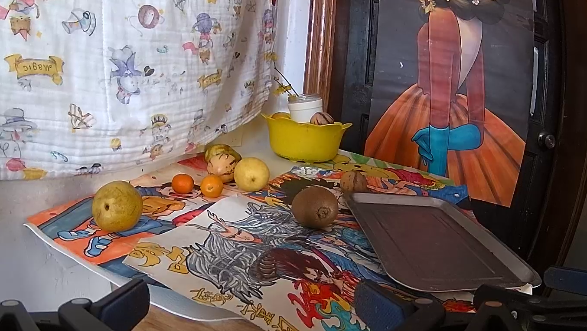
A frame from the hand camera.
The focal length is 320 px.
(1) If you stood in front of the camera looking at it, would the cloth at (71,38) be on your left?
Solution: no
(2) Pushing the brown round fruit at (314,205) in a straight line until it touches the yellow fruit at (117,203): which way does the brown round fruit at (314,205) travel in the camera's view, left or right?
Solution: left
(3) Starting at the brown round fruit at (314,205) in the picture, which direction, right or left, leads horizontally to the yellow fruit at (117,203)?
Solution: left
